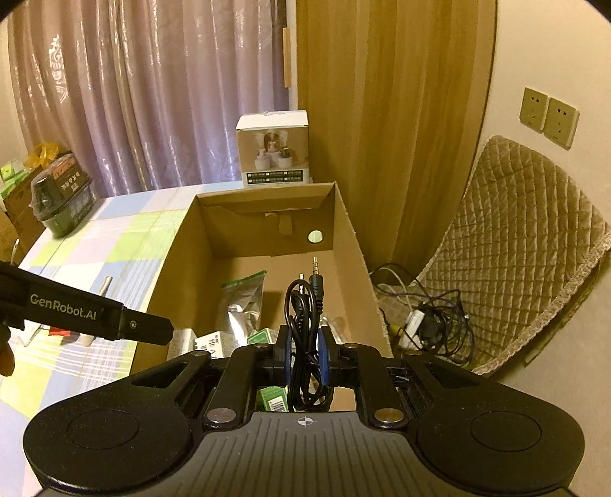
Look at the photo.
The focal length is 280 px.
Estimate how far the surface at <210, 306> lies from the surface at <378, 436> in the physical scene.
38.2 cm

How far is the surface at <464, 293> located from the surface at <106, 91>?
178.6 cm

What distance separates the surface at <210, 306> from the camera?
40.0 cm

Guess how far the surface at <93, 123> is from the lens.
114.0 cm

What distance separates the surface at <443, 207> from the surface at <93, 123>?
176.1 cm

Between the surface at <378, 436> and the surface at <464, 293>, which is further from where the shot was taken?
the surface at <464, 293>

What distance is the surface at <424, 304> from the camera at?
75.3 cm

Which of the surface at <106, 91> and the surface at <443, 207> is at the greater distance from the camera?
the surface at <106, 91>

